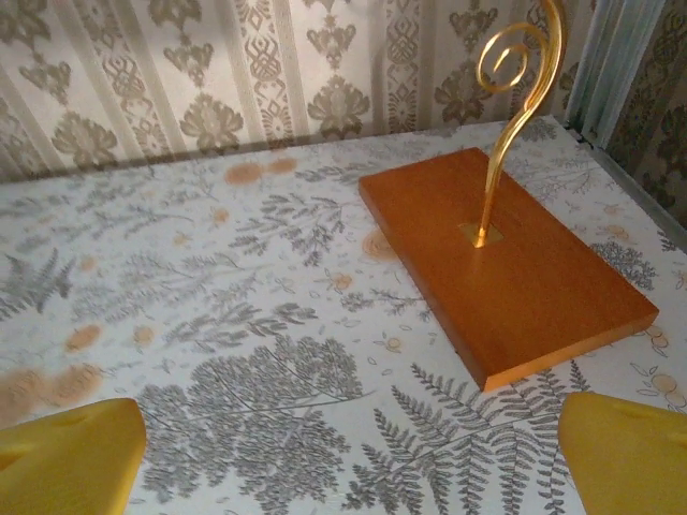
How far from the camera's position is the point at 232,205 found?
1.290ft

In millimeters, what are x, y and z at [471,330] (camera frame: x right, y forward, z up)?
(77, 256, -45)

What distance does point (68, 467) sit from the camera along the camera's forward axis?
7.0 cm

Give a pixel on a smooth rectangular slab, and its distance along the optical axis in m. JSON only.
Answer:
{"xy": [505, 262], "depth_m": 0.293}

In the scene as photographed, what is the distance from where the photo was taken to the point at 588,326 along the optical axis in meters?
0.25

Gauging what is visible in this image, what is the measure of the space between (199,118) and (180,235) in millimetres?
157

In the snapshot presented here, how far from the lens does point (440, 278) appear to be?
0.29 metres

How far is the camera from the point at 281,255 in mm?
341

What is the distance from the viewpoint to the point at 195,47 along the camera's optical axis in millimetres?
407

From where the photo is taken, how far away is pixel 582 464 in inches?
3.39

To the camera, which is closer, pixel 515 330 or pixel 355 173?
pixel 515 330

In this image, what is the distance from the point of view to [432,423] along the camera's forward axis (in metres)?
0.23

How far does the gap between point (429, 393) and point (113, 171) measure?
408mm

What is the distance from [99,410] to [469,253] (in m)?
0.26

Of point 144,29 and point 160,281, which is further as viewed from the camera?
point 144,29

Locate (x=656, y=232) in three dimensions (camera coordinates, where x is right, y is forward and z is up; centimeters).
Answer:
(24.3, 32.5, 2.0)

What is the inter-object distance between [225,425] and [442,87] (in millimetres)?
398

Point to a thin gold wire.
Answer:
(523, 117)

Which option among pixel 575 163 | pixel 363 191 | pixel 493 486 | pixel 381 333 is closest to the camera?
pixel 493 486
